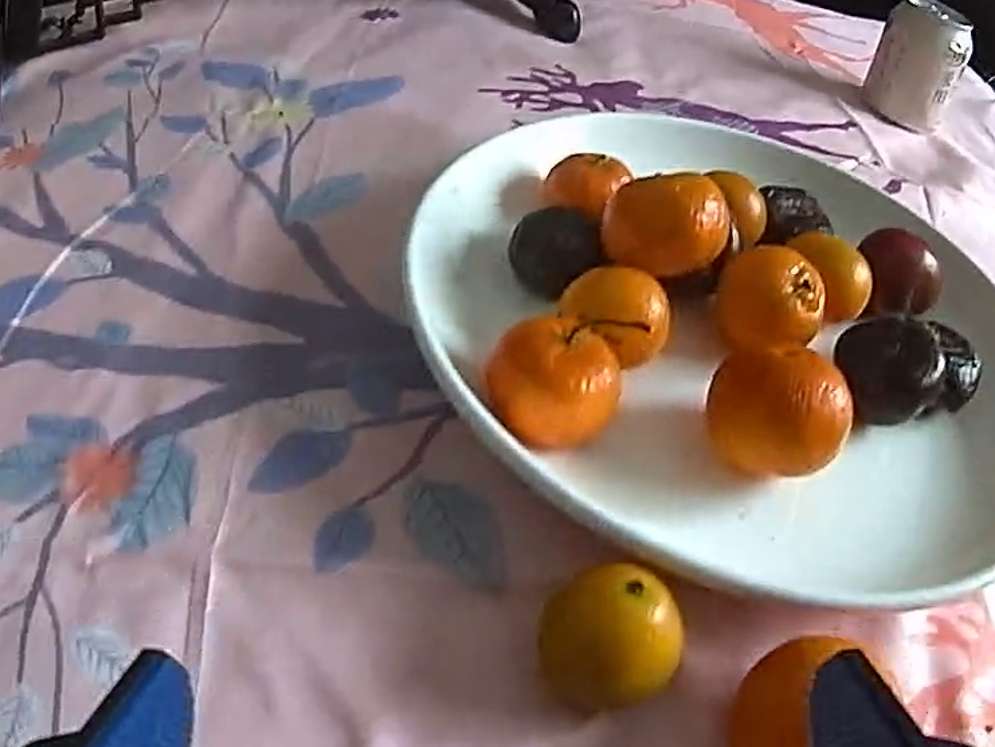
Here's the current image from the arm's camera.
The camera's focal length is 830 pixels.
greater camera distance (the tangerine seen at (x=776, y=407), the yellowish citrus fruit seen at (x=612, y=632)): tangerine
the white plate range from camera (m): 0.256
